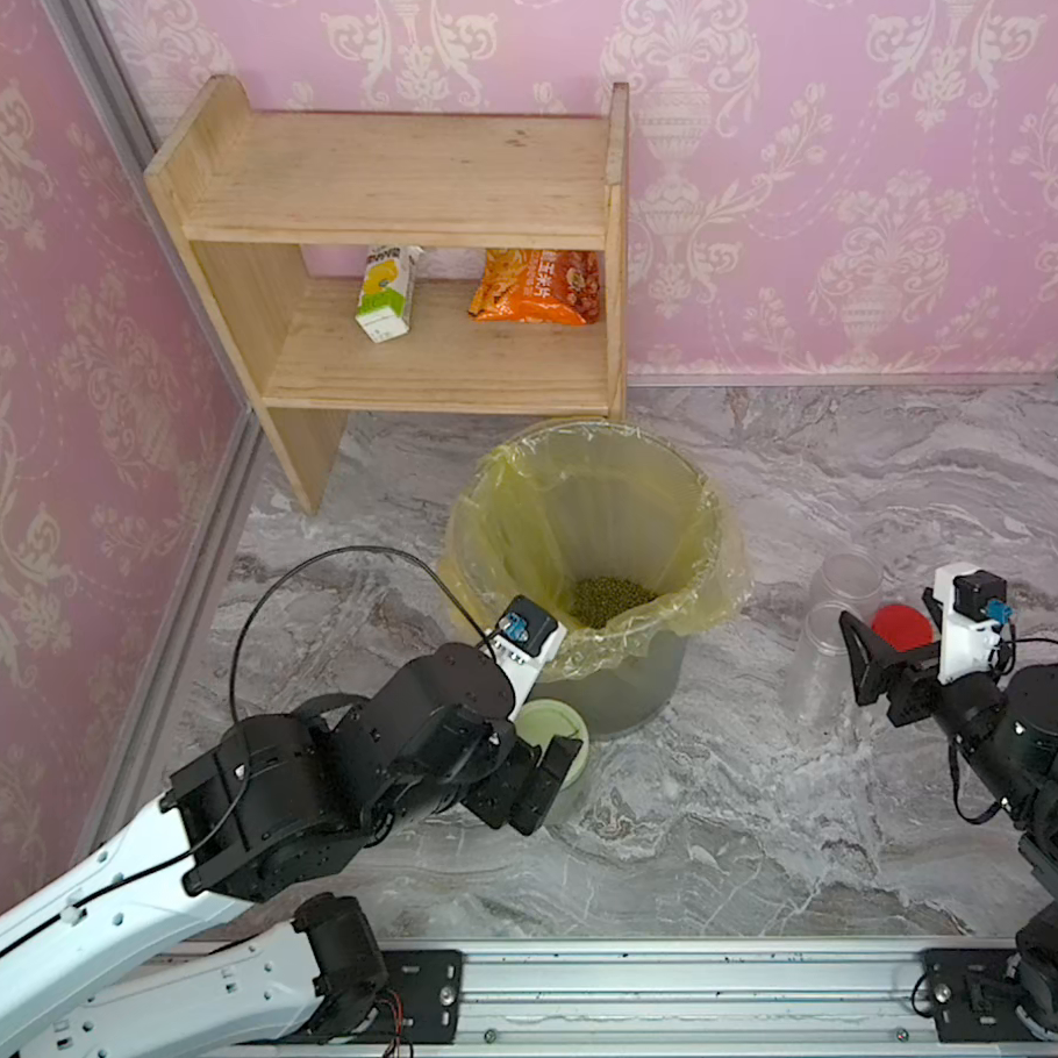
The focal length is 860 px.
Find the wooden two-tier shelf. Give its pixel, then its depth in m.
(355, 263), 0.990 m
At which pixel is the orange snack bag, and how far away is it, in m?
(517, 286), 0.966 m
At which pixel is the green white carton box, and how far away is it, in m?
(384, 311), 0.945 m
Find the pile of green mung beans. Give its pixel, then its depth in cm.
(600, 598), 98.6 cm
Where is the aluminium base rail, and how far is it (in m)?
(687, 1034), 0.744 m
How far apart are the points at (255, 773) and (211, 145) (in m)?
0.607
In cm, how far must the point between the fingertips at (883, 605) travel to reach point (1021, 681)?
18.9
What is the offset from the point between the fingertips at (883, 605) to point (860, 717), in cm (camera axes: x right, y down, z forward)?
1.6, 14.1, 13.1
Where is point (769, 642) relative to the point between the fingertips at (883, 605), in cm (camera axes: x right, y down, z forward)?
-7.1, 7.3, 18.7
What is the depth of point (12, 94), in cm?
79.3
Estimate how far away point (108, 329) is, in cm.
94.2
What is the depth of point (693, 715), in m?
0.918
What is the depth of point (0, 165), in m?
0.776
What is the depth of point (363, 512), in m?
1.093
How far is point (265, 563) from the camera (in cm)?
104.8
